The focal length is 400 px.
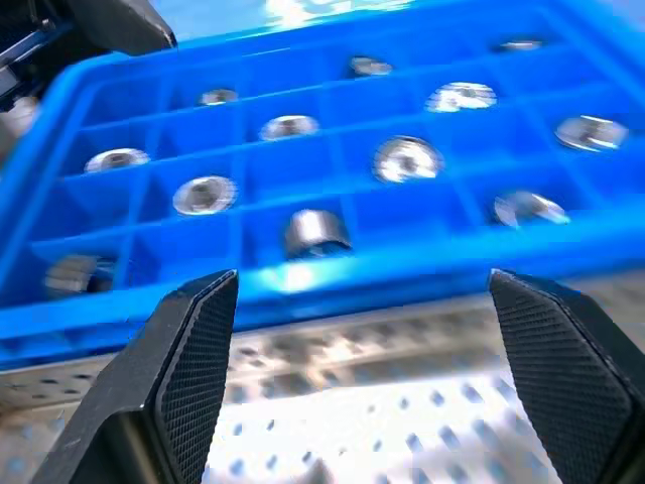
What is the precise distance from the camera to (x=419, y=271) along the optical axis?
5.76 inches

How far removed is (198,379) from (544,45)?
30.0cm

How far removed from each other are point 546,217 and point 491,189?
0.094 ft

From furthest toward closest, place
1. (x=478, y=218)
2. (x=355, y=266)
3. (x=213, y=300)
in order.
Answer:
(x=478, y=218) > (x=355, y=266) > (x=213, y=300)

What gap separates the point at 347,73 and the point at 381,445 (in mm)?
236

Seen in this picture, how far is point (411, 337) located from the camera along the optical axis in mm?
176

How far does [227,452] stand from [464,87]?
0.237 metres

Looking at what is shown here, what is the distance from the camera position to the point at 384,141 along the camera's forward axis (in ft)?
0.750

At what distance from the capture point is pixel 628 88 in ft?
0.680

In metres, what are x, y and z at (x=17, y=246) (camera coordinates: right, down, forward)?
(-0.140, 0.002, 0.185)

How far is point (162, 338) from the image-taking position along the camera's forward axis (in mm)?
68

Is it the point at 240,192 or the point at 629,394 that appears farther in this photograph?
the point at 240,192

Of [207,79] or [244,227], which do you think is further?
[207,79]

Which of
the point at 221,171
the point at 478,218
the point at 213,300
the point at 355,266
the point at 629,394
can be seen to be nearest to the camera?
the point at 629,394

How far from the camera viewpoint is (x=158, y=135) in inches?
9.76

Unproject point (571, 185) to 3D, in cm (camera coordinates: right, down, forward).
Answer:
(12.2, -2.7, 18.7)

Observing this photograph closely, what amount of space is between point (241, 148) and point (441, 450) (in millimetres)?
179

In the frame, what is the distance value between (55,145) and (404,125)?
20.4 centimetres

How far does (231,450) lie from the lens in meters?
0.170

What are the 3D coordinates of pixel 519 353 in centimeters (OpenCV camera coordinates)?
(4.6, 2.5, 8.8)

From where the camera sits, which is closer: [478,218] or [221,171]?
[478,218]

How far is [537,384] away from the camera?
0.264ft

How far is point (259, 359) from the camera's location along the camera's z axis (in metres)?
0.176
